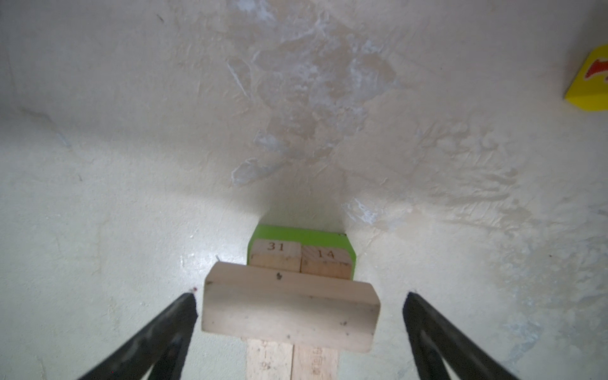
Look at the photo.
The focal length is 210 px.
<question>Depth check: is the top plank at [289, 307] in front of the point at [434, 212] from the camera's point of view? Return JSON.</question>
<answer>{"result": true}</answer>
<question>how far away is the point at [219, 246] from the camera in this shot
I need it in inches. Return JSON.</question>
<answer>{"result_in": 5.8}</answer>
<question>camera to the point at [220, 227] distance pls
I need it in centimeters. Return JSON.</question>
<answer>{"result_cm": 14.5}</answer>
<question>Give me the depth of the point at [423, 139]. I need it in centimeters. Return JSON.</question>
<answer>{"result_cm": 13.4}</answer>
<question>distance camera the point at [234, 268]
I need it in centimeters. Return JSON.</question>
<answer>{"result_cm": 9.9}</answer>
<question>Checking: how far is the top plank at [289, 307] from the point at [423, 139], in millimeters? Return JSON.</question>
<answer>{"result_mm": 120}</answer>
